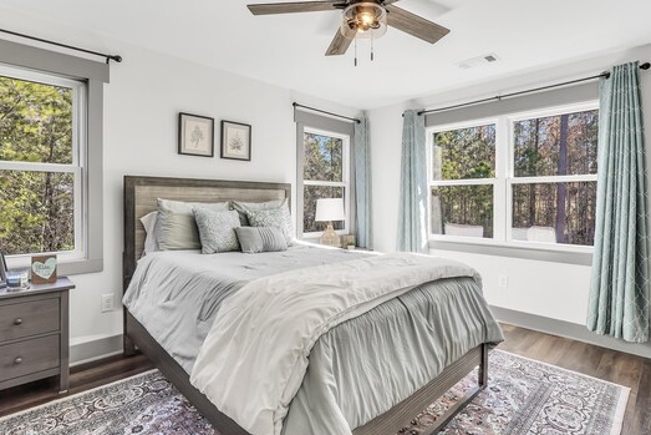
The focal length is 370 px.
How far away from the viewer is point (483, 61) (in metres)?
3.30

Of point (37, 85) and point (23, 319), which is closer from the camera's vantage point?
point (23, 319)

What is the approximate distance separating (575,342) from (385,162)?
2784mm

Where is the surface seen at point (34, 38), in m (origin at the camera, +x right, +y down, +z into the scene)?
(-1.98, -1.22, 2.55)

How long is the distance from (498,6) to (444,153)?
208 cm

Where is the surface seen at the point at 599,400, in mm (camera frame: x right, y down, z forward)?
(1697, 1134, 2242)

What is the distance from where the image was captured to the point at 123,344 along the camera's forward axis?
2910mm

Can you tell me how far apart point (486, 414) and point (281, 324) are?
4.95ft

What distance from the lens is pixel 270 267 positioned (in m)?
2.20

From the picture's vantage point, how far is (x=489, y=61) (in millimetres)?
3301

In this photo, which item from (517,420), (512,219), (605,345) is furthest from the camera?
(512,219)

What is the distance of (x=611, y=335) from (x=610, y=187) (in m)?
1.22

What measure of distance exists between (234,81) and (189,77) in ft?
1.50

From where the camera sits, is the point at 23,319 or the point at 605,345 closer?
the point at 23,319

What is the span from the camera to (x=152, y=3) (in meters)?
2.39

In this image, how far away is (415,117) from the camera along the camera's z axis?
436 cm

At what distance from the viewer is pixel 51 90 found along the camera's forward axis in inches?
108

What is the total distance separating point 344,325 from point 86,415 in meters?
1.69

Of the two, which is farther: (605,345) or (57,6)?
(605,345)

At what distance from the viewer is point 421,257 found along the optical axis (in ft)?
7.68

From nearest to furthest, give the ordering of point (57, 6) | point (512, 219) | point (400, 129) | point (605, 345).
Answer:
point (57, 6), point (605, 345), point (512, 219), point (400, 129)

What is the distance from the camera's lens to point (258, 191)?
12.2ft

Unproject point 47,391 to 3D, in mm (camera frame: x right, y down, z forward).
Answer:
(-1753, 1103, 2336)
